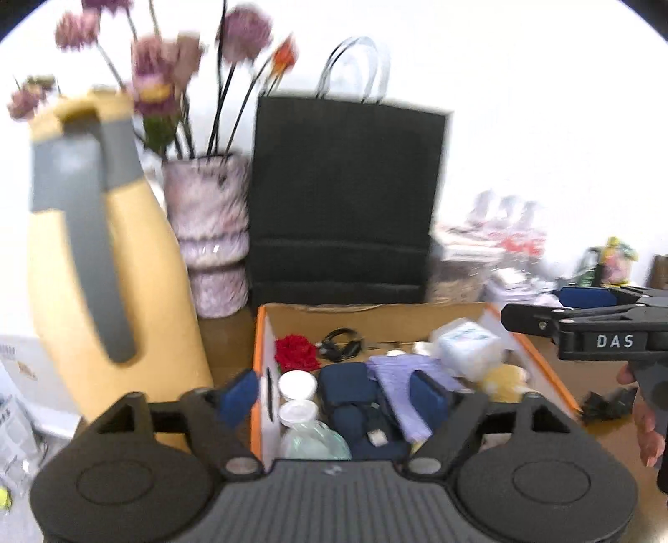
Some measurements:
Need depth of pixel (504, 198) from the camera. (Unit: millimetres)
=> 514
Need depth of pixel (341, 325) from the camera. (Unit: millimetres)
=> 405
Need depth of pixel (291, 46) from the camera. (Unit: millimetres)
=> 207
